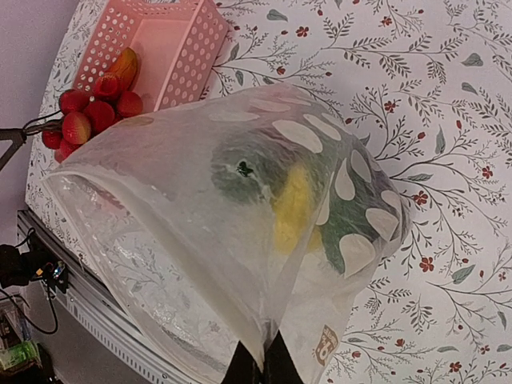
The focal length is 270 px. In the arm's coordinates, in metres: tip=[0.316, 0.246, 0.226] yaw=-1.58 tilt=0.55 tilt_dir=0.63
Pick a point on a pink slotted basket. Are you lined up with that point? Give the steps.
Pink slotted basket: at (170, 74)
Going straight down, the gripper lands at: (326, 234)
Offset right in the image ≈ -0.147 m
Offset up in the image ≈ 0.181 m
Image right, in the arm's axes = (cos(yaw), sin(yaw)) = (cos(-1.58), sin(-1.58)) = (-0.009, -1.000)
Image up, in the arm's axes = (-sin(yaw), cos(yaw)) = (1.000, -0.009)
Move = offset right · image right + offset up · image up = -0.147 · (-0.009, -1.000) + 0.181 · (1.000, -0.009) = (0.182, 0.145) m
Target = tip + move = (0.316, 0.246) + (0.182, 0.145) = (0.498, 0.391) m
Length of the move = √(0.182² + 0.145²) = 0.233 m
Lined up (within 0.02 m)? 0.233 ≥ 0.02, so no
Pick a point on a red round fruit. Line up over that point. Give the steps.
Red round fruit: at (100, 112)
Going straight down, the gripper lands at: (326, 234)
Offset right in the image ≈ -0.236 m
Offset up in the image ≈ 0.150 m
Image right, in the arm's axes = (cos(yaw), sin(yaw)) = (cos(-1.58), sin(-1.58)) = (-0.009, -1.000)
Image up, in the arm's axes = (-sin(yaw), cos(yaw)) = (1.000, -0.009)
Move = offset right · image right + offset up · image up = -0.236 · (-0.009, -1.000) + 0.150 · (1.000, -0.009) = (0.152, 0.235) m
Target = tip + move = (0.316, 0.246) + (0.152, 0.235) = (0.468, 0.481) m
Length of the move = √(0.152² + 0.235²) = 0.280 m
Lined up already (within 0.02 m)? 0.280 ≥ 0.02, so no
